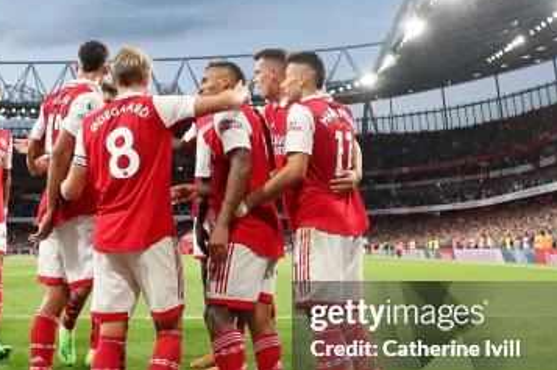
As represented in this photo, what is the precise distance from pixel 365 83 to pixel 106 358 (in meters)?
55.1

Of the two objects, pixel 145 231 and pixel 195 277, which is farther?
pixel 195 277

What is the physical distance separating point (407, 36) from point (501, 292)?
31421 mm

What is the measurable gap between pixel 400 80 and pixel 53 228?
178 ft

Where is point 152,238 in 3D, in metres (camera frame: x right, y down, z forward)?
(-0.72, 0.30, 2.88)

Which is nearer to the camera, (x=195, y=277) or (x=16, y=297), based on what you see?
(x=16, y=297)

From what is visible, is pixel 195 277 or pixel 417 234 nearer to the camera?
pixel 195 277

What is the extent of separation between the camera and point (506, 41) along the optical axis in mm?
45452

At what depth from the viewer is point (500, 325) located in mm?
7652

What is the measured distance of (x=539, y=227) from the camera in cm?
4842

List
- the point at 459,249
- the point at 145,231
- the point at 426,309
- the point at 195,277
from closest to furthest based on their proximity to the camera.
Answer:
1. the point at 145,231
2. the point at 426,309
3. the point at 195,277
4. the point at 459,249

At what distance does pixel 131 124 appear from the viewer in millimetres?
2970

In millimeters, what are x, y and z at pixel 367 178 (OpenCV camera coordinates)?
(11191, -679, 69680)

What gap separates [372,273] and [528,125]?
47.5m

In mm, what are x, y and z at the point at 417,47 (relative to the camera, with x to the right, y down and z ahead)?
(10575, -10599, 43417)

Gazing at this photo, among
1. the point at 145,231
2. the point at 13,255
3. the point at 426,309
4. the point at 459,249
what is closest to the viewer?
the point at 145,231

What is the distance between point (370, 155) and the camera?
2810 inches

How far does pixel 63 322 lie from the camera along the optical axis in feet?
16.5

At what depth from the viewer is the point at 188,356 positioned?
210 inches

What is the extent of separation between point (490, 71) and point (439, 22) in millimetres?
19040

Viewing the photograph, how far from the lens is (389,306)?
7245mm

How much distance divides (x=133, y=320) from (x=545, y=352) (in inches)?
204

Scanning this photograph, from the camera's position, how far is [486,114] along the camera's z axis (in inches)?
3236
